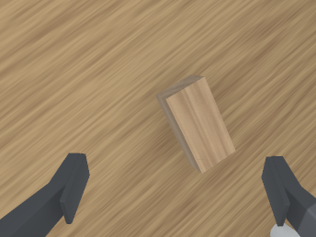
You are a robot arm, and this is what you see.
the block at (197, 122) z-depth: 192 millimetres
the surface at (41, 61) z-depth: 176 millimetres
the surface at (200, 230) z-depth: 236 millimetres
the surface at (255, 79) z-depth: 227 millimetres
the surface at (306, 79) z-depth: 244 millimetres
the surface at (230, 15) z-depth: 210 millimetres
